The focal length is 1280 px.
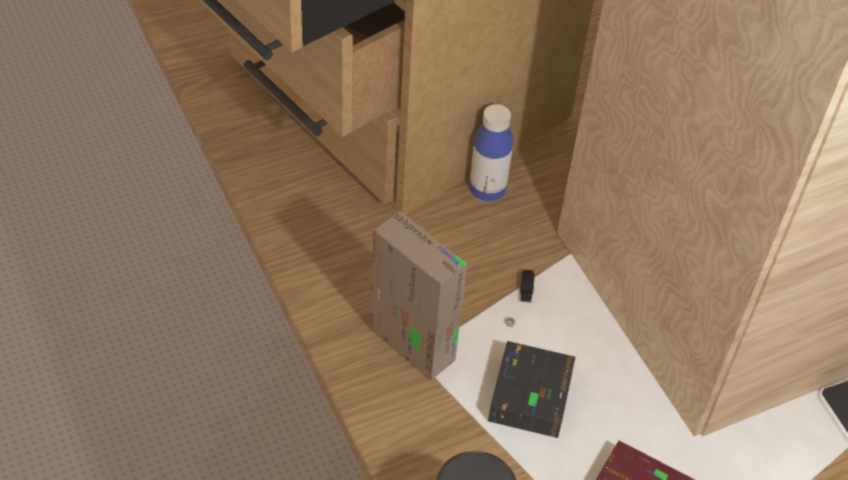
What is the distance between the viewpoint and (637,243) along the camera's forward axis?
51.07 inches

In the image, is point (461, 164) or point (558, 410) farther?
point (461, 164)

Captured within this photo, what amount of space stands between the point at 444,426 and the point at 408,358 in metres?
0.086

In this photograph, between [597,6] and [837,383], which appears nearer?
[837,383]

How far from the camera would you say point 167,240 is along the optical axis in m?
2.571

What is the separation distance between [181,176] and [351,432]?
4.876ft

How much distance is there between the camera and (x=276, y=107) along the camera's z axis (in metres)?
1.586

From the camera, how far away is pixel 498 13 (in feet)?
4.415

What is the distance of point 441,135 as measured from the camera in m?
1.426

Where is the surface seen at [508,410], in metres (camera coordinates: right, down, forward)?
(0.085, 0.171, 1.285)

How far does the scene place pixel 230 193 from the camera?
4.900 feet

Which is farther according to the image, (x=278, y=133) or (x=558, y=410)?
(x=278, y=133)

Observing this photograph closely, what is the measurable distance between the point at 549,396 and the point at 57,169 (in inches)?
65.78

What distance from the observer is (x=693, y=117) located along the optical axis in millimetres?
1126

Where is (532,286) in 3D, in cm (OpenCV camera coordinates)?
(11.9, 5.1, 141.2)

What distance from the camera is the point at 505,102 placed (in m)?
1.472

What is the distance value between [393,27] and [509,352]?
1.158 ft

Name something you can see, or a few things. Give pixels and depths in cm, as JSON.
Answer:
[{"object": "box", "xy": [532, 389], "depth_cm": 130.2}, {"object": "USB stick", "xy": [527, 285], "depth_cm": 141.3}]
